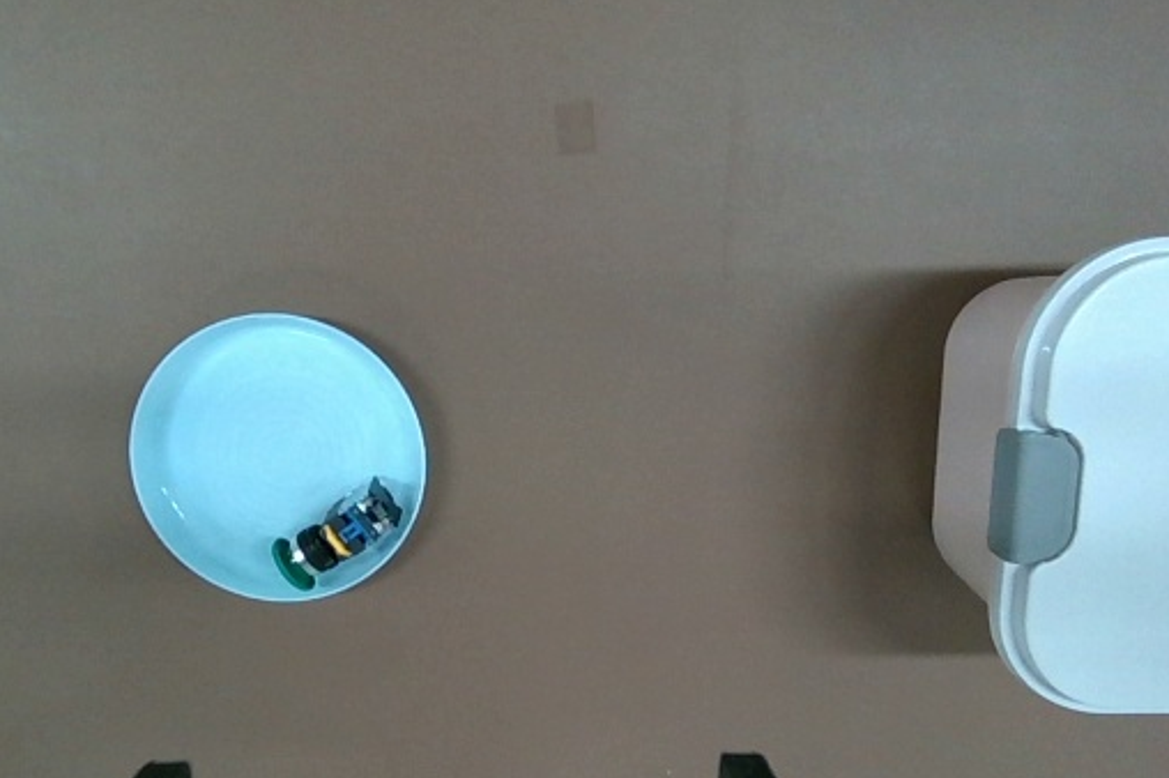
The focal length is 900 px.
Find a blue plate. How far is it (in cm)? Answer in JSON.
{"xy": [268, 415], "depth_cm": 56.0}
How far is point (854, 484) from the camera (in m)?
0.571
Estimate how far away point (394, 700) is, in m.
0.603
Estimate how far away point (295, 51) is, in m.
0.517
